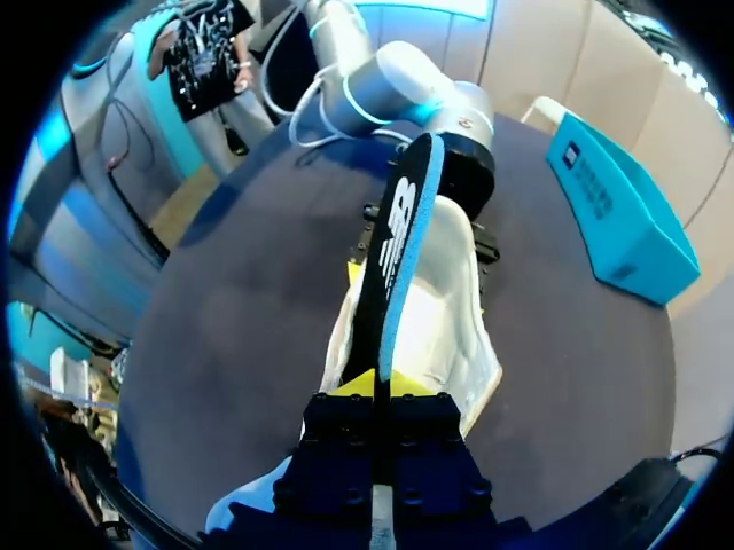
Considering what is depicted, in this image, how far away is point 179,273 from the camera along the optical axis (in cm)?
24.3

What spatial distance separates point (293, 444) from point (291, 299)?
14.3 cm

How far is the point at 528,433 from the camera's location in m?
0.174

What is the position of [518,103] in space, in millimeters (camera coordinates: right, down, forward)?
(1008, -1325, 1213)

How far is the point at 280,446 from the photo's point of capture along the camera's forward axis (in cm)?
16.5

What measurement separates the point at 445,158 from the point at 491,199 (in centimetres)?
20.8

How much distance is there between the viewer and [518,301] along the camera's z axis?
0.245m

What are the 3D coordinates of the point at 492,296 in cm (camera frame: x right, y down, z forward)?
(12.0, 1.6, 24.7)

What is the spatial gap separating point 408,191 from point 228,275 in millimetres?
243

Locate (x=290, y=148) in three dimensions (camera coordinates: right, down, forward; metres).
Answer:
(-0.173, -0.250, 0.379)

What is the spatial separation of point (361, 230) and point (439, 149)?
0.648 ft

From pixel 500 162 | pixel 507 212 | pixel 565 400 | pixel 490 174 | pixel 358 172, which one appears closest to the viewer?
pixel 490 174

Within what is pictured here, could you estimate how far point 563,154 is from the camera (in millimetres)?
357

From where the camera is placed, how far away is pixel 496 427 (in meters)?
0.180

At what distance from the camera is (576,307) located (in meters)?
0.244

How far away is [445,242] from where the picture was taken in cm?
15.7

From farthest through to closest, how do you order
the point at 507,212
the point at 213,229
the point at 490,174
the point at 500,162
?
the point at 500,162, the point at 507,212, the point at 213,229, the point at 490,174

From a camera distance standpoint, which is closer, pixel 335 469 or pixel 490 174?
pixel 335 469

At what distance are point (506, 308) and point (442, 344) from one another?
0.420ft

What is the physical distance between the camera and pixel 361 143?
38.8 cm

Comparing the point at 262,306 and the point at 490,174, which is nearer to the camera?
the point at 490,174

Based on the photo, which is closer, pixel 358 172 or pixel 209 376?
pixel 209 376

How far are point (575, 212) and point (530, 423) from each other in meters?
0.373
